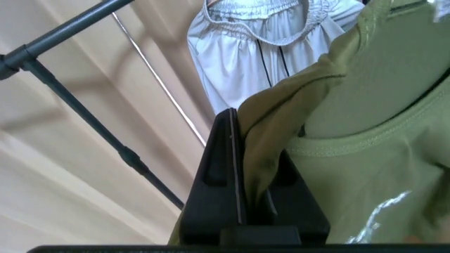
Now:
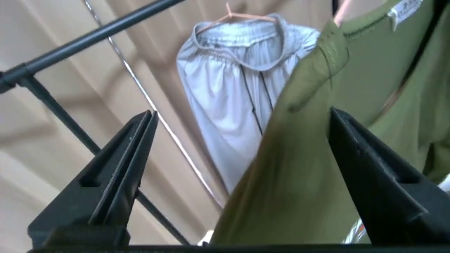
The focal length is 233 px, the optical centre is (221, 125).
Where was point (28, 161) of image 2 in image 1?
[43, 146]
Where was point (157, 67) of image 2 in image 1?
[167, 45]
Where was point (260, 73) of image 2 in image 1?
[279, 48]
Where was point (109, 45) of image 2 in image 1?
[114, 22]
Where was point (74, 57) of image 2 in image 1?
[77, 36]
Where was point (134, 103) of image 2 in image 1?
[145, 85]
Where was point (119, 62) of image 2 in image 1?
[127, 40]
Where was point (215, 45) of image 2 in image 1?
[229, 18]
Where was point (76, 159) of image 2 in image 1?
[87, 142]
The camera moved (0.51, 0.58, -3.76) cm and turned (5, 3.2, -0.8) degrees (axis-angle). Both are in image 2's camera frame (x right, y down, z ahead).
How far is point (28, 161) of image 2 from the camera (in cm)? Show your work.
Same point in image 1: (43, 146)
Lens distortion: small
With the camera's turn undone = (43, 146) rotated by (-5, -3.2, 0.8) degrees = (19, 165)
Disparity in x = 19 − 28 = -9 px, too small to triangulate
Depth ≈ 66.6 cm
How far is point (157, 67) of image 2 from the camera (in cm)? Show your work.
Same point in image 1: (167, 45)
Lens distortion: small
With the camera's turn undone = (167, 45) rotated by (-5, -3.2, 0.8) degrees = (156, 65)
Disparity in y = 65 − 67 = -2 px, too small to triangulate
Depth ≈ 72.1 cm
